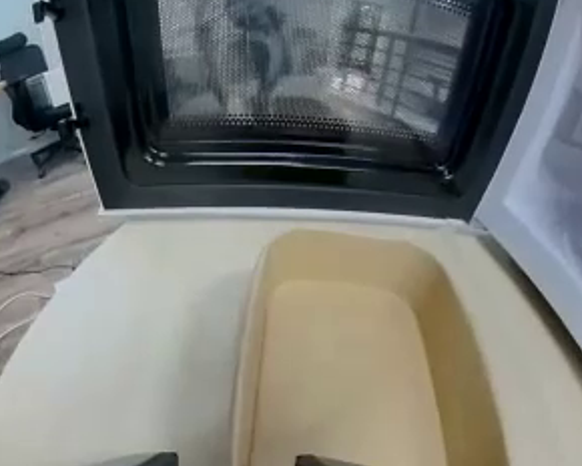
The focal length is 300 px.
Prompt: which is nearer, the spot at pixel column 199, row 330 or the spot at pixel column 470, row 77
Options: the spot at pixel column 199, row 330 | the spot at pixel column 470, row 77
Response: the spot at pixel column 199, row 330

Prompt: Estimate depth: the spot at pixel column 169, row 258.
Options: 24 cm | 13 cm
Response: 24 cm

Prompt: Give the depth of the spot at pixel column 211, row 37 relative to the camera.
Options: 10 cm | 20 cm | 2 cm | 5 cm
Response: 20 cm

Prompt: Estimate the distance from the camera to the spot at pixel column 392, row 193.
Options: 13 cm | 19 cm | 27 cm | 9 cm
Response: 27 cm

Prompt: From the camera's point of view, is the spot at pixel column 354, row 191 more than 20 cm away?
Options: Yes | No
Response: Yes

